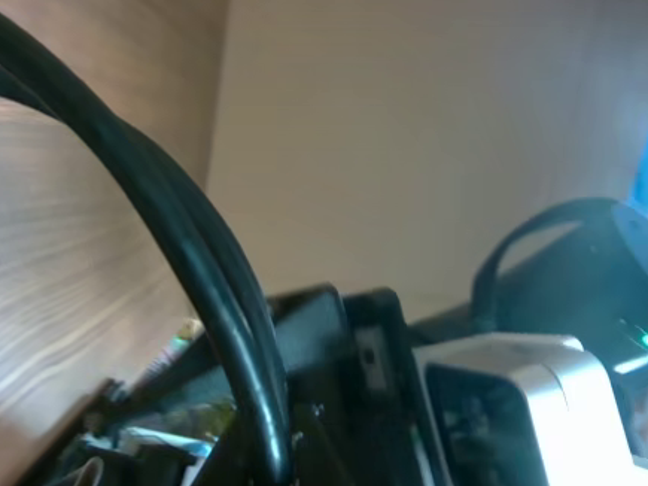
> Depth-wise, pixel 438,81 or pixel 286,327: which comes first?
pixel 286,327
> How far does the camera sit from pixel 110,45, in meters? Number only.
0.476
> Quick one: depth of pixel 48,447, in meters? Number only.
0.486
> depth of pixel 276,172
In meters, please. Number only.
0.939
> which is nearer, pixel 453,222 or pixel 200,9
pixel 200,9
